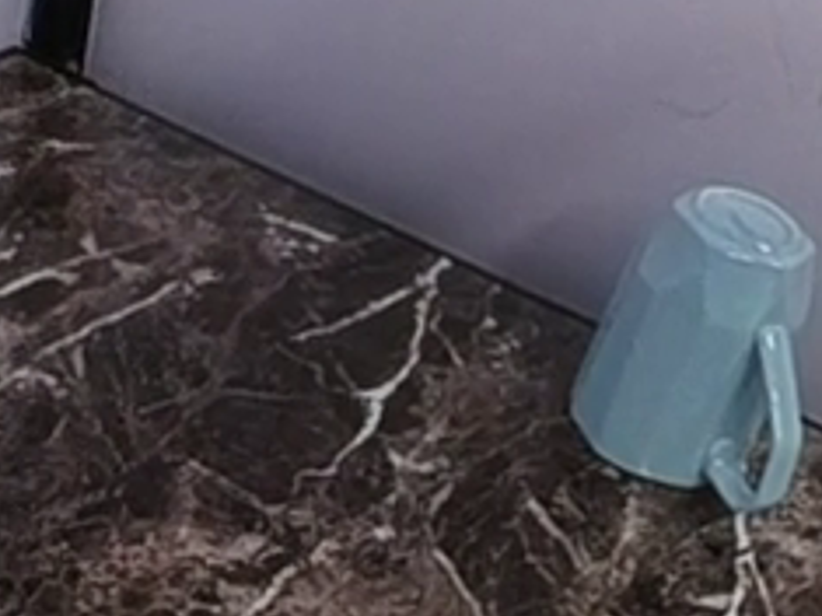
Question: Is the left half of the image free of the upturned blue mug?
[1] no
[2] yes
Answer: [2]

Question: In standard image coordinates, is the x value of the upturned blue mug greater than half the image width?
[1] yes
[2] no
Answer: [1]

